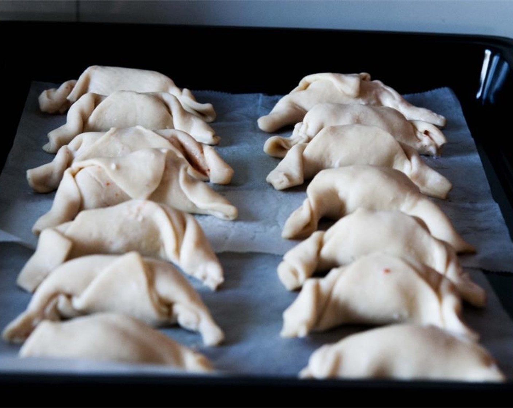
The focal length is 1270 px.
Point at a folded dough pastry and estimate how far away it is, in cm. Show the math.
Location: (116, 295)
Endpoints: (35, 293), (199, 298)
Size in pixels = sqrt((199 - 35)^2 + (298 - 293)^2) = 164 px
Real size ≈ 9.8 cm
Distance = focal length * real size / size in pixels = 1270 * 9.8 / 164 = 75.9 cm
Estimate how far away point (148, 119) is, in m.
0.977
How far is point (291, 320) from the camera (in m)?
0.755
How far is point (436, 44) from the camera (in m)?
1.076
